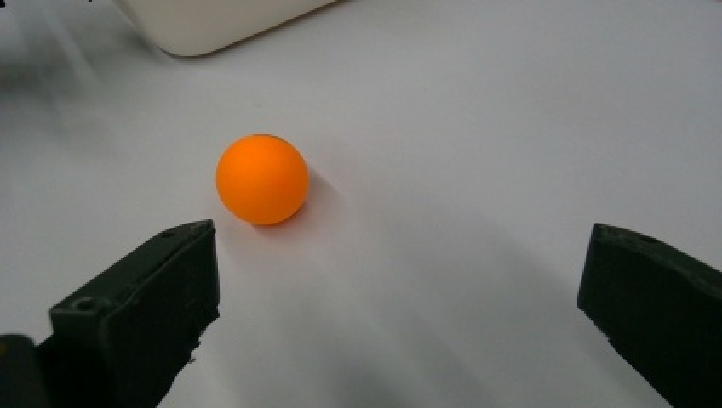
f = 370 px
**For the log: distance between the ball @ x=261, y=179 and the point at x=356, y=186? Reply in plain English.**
It comes to 5.3 centimeters.

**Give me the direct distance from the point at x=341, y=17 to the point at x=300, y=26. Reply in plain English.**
They're about 3.4 centimeters apart.

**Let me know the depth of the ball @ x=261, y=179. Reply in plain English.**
The camera is 15.0 centimeters from the ball @ x=261, y=179.

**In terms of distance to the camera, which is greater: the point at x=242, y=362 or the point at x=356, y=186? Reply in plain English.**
That would be the point at x=356, y=186.

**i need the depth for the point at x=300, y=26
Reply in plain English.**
29.2 centimeters or so.

